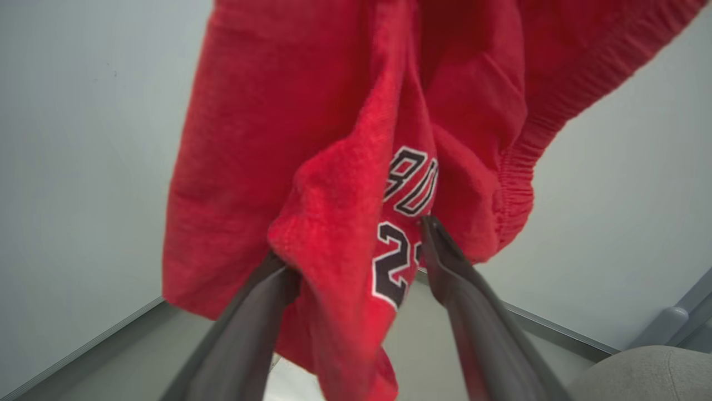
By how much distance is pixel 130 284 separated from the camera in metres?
0.51

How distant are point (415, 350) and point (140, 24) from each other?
792 mm

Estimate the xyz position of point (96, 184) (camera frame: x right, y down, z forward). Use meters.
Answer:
(-0.408, -0.025, 0.413)

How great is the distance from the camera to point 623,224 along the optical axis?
18.84 inches

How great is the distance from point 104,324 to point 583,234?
935 mm

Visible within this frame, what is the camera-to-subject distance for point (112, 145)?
41.5 cm

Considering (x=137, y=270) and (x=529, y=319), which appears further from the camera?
(x=529, y=319)

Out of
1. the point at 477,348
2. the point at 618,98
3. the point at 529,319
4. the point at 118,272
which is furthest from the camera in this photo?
the point at 529,319

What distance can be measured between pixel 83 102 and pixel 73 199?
0.479ft

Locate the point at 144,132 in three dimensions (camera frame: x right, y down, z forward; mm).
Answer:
(-355, -114, 448)

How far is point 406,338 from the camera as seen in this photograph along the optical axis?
0.64 m

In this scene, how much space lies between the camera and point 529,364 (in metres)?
0.05

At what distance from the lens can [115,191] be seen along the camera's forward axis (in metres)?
0.44

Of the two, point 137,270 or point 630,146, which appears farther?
point 137,270

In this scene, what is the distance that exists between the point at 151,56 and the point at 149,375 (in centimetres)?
58.1

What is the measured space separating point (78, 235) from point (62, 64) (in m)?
0.26

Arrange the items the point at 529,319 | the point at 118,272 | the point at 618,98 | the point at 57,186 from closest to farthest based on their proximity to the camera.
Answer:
the point at 57,186, the point at 618,98, the point at 118,272, the point at 529,319

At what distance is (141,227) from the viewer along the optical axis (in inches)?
19.57

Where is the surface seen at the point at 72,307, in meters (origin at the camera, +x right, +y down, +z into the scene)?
(-0.481, 0.183, 0.435)

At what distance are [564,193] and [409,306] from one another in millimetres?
439

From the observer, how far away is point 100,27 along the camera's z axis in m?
0.35

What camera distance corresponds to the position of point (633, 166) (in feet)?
1.45

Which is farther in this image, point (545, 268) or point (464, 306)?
point (545, 268)
